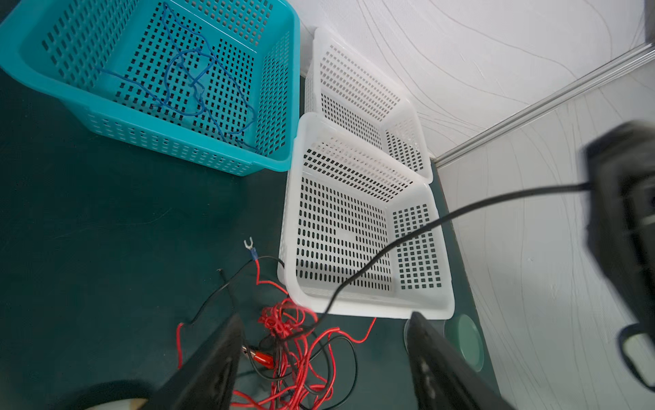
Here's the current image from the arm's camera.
> Which lateral direction decreases the gripper's distance from the white basket @ 358,200?
Right
> Which way, closer to the camera or farther from it, must the teal basket @ 92,52 be carried to arrive at the white basket @ 358,200?
Farther
> Within the camera frame, is the white basket @ 358,200 situated up or down from the teal basket @ 92,52?
Down
> In the frame, is the teal basket @ 92,52 to the right or to the left of the white basket @ 358,200?
Left
